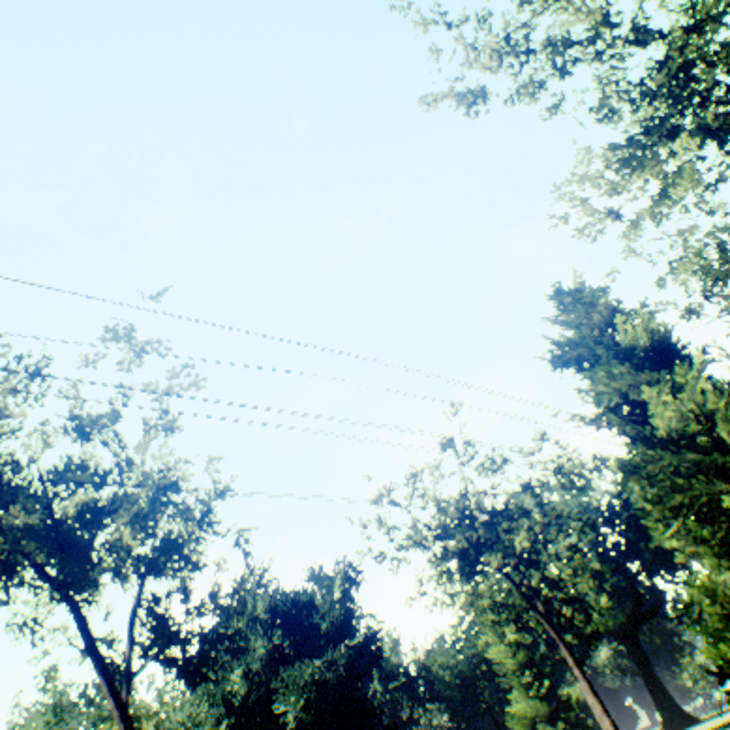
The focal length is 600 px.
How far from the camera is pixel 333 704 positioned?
175 ft

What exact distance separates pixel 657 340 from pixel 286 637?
47637 millimetres

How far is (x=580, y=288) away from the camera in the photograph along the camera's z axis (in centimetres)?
2455

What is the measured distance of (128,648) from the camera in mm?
24753

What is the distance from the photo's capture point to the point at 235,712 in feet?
186

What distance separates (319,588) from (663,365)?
171ft

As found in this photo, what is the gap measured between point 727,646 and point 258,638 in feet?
166

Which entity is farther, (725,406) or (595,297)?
(595,297)

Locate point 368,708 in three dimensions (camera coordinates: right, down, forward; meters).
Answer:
(-0.23, 28.25, 56.22)

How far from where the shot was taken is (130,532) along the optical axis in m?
28.7

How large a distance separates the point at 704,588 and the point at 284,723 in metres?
46.4

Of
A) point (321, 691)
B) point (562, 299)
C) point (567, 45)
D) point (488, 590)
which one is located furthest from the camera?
point (488, 590)

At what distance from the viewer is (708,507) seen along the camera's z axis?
20.2 metres

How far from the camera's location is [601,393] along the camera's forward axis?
2319cm

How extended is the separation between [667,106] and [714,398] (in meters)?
9.04

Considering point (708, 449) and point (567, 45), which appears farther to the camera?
point (708, 449)

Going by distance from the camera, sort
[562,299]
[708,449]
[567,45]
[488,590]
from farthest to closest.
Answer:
[488,590] → [562,299] → [708,449] → [567,45]

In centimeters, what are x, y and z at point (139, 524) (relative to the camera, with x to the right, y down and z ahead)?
(-1019, 690, 2721)

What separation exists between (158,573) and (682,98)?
27.3 meters

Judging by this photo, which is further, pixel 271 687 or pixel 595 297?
pixel 271 687

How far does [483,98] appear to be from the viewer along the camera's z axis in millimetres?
18589

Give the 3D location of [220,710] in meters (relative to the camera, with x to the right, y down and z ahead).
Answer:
(-12.83, 28.87, 55.49)

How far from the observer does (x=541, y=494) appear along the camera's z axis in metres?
48.3
